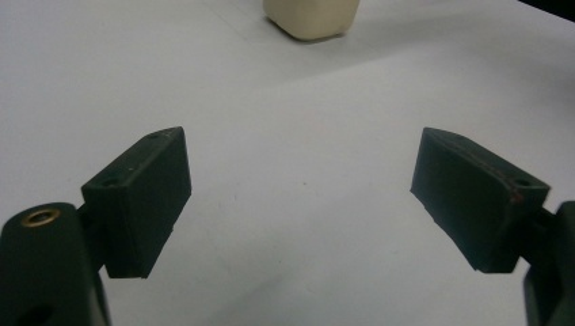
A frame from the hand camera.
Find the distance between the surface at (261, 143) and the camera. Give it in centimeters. Roughly 19.8 centimeters.
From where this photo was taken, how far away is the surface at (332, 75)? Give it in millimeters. Roughly 268 millimeters.
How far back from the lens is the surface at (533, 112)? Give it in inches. Roughly 10.9 inches.
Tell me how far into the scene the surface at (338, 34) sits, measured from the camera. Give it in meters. Roughly 0.328 meters.
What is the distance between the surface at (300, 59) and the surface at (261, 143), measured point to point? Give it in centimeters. Roughly 12.2 centimeters.
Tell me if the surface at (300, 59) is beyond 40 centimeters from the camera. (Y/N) N.
